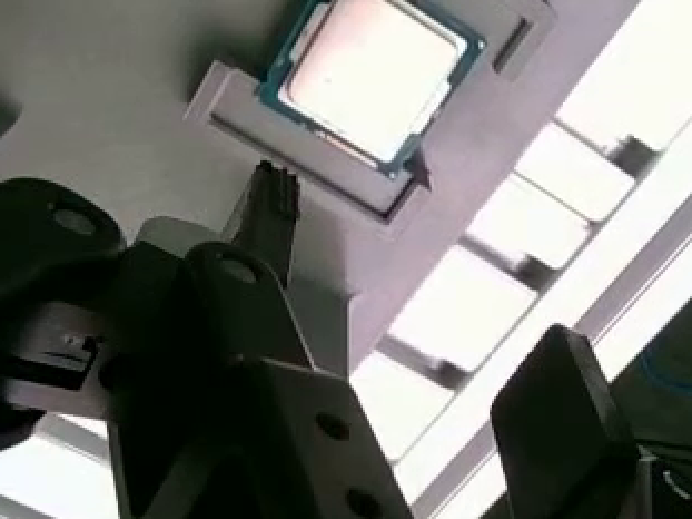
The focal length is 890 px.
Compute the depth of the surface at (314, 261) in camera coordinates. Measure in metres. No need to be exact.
0.23 metres.
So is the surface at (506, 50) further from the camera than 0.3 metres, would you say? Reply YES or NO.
NO.
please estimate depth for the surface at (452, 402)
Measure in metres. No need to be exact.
0.26 metres.
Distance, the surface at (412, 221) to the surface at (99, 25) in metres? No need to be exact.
0.09 metres.
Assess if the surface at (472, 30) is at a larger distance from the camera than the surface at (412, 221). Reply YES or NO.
NO.
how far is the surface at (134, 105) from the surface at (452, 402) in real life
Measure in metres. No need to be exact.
0.13 metres.
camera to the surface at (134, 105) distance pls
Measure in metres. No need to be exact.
0.21 metres.
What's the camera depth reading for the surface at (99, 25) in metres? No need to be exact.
0.20 metres.
